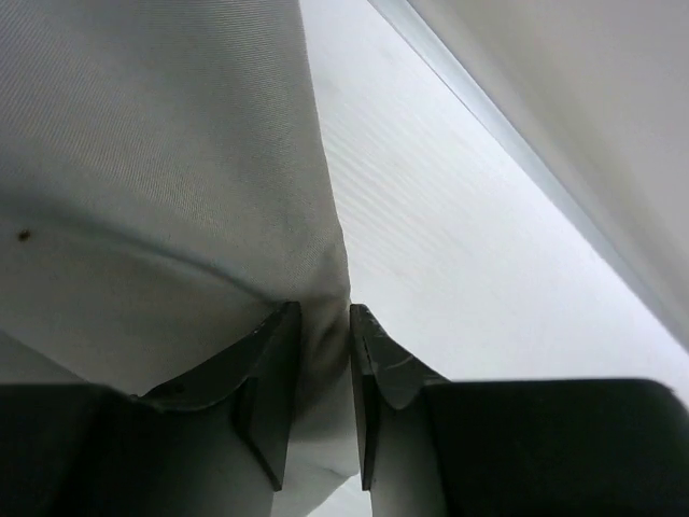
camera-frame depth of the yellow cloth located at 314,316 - no yellow cloth visible
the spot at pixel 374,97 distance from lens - 188 millimetres
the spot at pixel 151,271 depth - 138 millimetres
